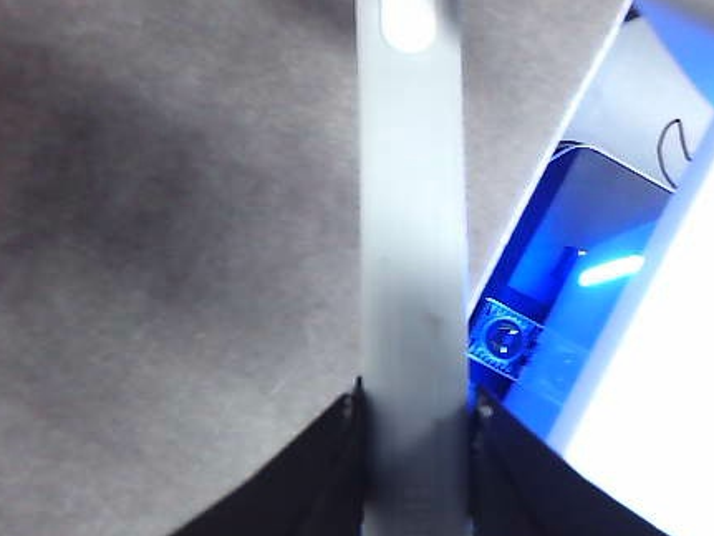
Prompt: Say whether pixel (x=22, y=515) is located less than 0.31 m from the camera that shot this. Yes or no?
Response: Yes

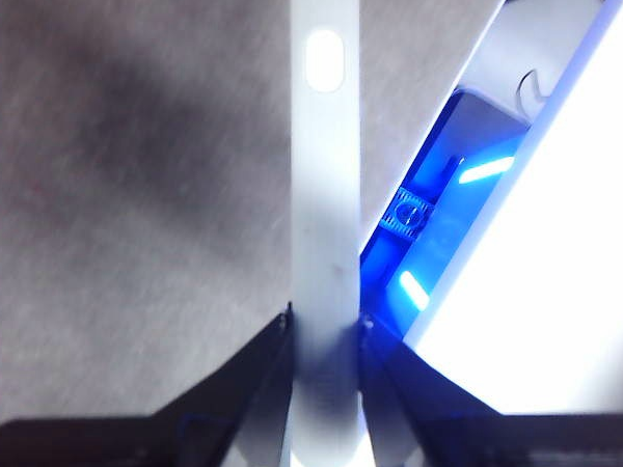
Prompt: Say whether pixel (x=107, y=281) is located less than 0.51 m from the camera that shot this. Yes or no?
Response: Yes

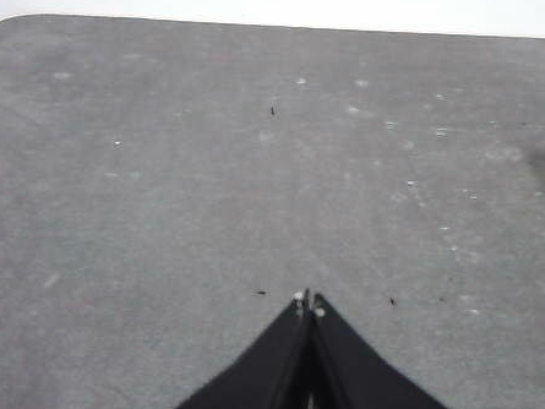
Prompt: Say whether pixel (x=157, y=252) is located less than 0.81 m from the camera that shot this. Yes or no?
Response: Yes

